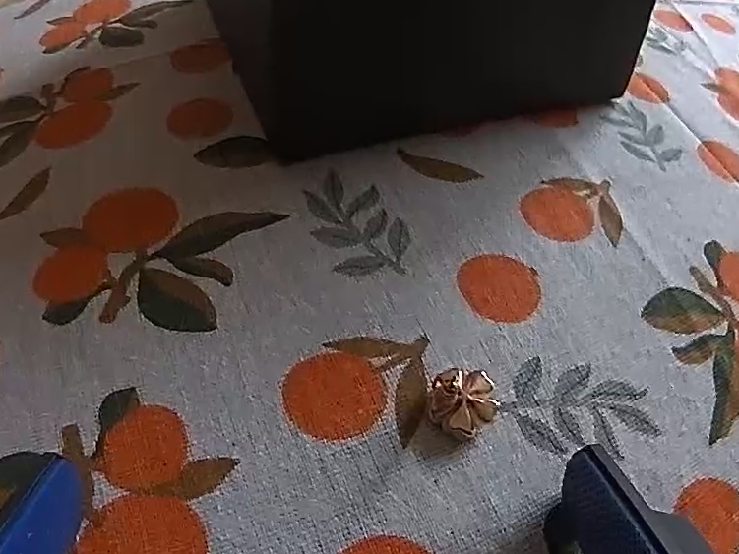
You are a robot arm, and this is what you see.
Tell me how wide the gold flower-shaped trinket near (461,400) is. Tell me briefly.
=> Probably around 16 millimeters.
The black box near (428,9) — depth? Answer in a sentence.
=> It's 140 millimeters away.
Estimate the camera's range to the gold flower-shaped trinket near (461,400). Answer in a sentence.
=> Its depth is about 121 millimeters.
